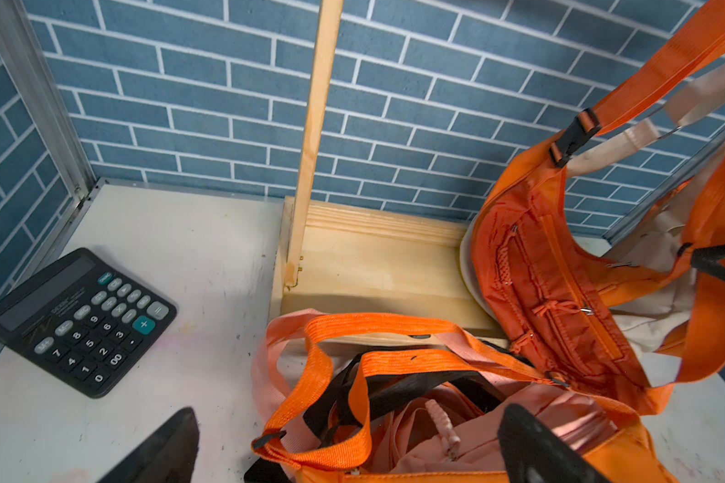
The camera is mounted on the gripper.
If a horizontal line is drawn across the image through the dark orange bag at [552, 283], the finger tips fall below it.
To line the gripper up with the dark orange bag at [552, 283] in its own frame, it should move 11 in right and 7 in down.
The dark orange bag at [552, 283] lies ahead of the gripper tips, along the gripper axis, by 12 in.
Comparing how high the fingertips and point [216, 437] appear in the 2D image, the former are higher.
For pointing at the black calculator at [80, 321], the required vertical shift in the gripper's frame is down.
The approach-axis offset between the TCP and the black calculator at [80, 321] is 8 in.
